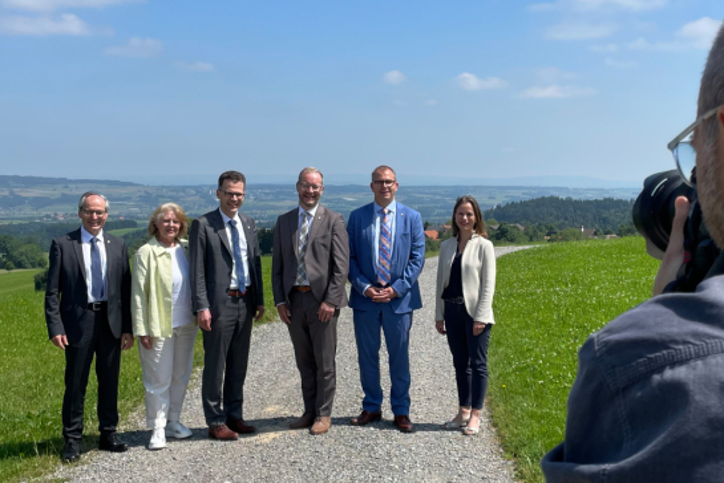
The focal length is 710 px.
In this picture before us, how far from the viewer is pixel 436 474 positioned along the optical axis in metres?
5.64

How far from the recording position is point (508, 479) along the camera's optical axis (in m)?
5.39

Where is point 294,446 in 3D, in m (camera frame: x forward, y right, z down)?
(6.51, -0.61, 1.85)

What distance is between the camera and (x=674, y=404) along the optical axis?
752 millimetres

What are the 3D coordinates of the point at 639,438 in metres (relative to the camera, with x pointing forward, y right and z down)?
(0.77, 0.31, 0.22)

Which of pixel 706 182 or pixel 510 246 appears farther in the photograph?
pixel 510 246

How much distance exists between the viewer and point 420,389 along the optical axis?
27.6 feet

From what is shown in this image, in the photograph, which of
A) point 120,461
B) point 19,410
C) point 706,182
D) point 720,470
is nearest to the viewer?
point 720,470

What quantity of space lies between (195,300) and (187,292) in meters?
0.20

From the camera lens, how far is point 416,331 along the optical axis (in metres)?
12.4

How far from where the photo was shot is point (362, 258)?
7252mm

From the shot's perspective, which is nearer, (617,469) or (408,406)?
(617,469)

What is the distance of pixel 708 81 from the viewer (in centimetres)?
99

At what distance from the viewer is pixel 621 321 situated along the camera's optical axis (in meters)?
0.81

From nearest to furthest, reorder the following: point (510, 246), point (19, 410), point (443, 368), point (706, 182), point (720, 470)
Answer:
point (720, 470) → point (706, 182) → point (19, 410) → point (443, 368) → point (510, 246)

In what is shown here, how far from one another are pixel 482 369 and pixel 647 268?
13138 millimetres

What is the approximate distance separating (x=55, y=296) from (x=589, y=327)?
7676 millimetres

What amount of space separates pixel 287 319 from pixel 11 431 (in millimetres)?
2829

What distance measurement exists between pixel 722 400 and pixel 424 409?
23.0 feet

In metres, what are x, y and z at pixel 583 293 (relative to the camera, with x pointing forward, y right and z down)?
(14.60, 4.65, 1.10)

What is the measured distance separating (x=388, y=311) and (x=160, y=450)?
2.47 m

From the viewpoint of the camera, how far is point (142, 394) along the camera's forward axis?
8.46 meters
